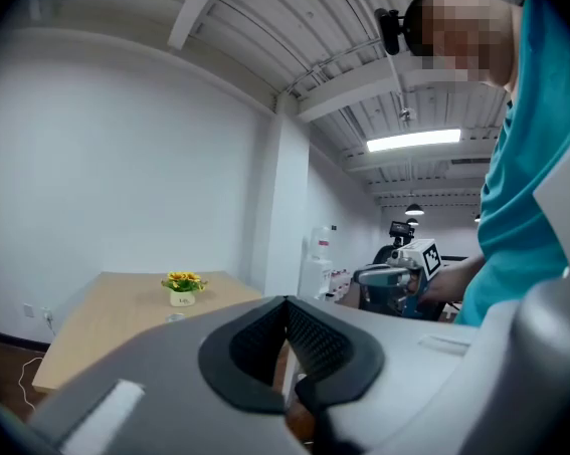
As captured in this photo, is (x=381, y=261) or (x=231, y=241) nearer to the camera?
(x=381, y=261)

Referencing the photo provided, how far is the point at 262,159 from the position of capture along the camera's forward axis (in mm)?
1542

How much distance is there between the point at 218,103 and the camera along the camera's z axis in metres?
1.114

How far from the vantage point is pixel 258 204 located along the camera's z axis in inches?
59.93

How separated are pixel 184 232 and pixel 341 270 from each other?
301.6 centimetres

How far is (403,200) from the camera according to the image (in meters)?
4.355

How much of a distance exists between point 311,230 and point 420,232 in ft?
16.057

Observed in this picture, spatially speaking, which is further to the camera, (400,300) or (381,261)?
(381,261)

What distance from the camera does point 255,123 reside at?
1436mm

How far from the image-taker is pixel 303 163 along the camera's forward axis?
5.528 feet

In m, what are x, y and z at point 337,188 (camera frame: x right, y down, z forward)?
(1.026, -0.766, 2.845)

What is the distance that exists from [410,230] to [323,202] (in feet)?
6.095

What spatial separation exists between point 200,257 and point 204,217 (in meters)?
0.334

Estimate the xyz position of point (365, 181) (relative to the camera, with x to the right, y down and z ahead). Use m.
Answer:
(2.405, -1.372, 4.148)

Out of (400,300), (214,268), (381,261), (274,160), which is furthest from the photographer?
(274,160)

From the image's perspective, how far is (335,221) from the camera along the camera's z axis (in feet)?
9.255

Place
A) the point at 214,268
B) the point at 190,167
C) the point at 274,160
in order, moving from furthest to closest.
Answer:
the point at 274,160, the point at 214,268, the point at 190,167

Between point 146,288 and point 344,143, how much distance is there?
10.620ft

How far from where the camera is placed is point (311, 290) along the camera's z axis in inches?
69.13

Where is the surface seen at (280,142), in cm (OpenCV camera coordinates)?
(-3.6, -87.2, 142.2)

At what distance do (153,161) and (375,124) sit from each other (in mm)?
2757

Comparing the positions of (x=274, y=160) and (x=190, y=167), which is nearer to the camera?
(x=190, y=167)

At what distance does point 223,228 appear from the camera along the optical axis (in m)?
1.275
